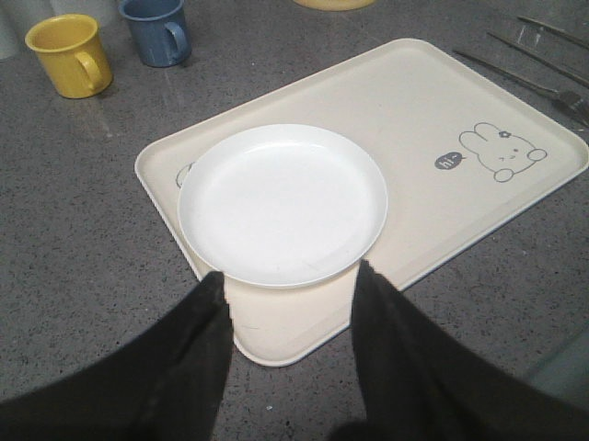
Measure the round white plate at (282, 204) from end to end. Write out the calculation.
True size ≈ 18.1 cm
Endpoints: (179, 205), (386, 205)
Apparent size = 386 - 179 = 207 px
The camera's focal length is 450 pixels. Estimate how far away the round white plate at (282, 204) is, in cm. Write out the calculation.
Depth = focal length × true size / apparent size = 450 × 18.1 / 207 = 39.3 cm
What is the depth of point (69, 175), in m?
0.45
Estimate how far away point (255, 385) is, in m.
0.31
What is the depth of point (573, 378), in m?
0.31
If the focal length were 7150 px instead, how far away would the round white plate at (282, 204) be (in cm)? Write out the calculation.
Depth = focal length × true size / apparent size = 7150 × 18.1 / 207 = 625.2 cm
